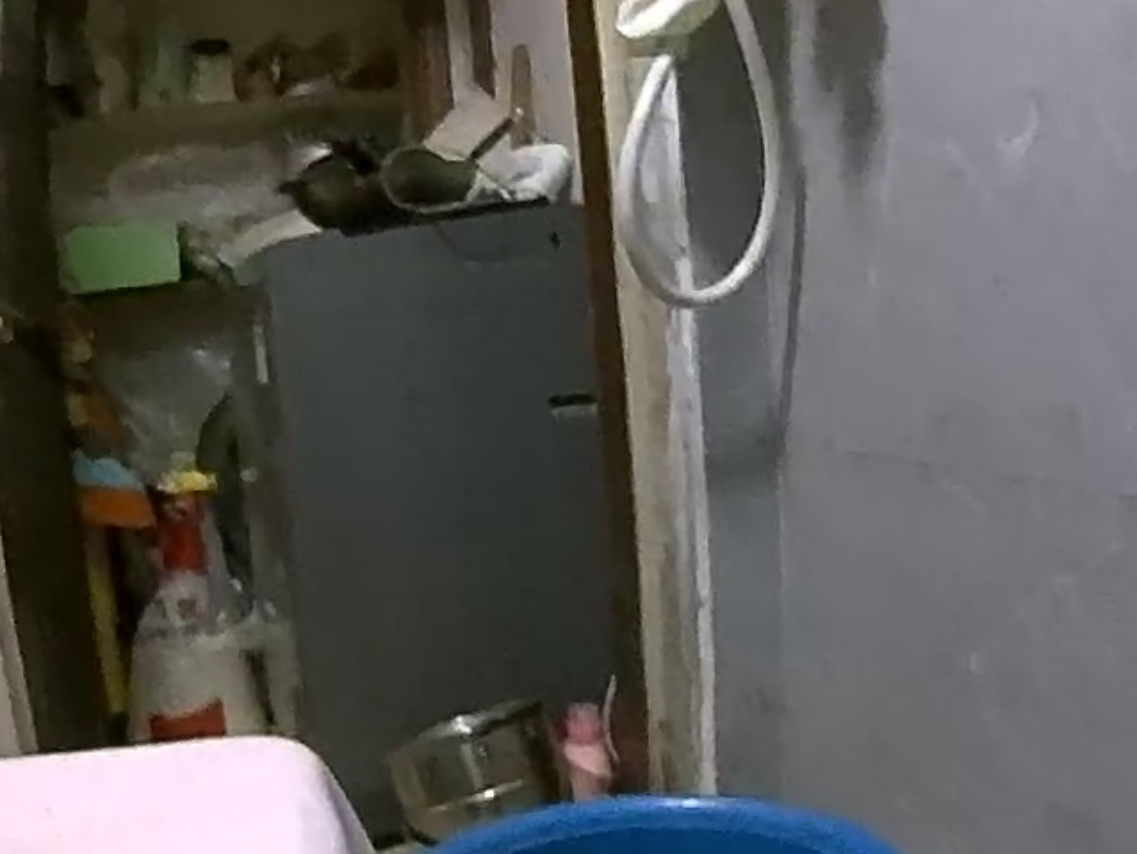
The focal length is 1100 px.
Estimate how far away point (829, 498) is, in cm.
104.6
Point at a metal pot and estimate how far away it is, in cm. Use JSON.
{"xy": [471, 767], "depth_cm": 127.8}
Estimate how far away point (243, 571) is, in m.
1.946
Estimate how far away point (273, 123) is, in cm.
209.0
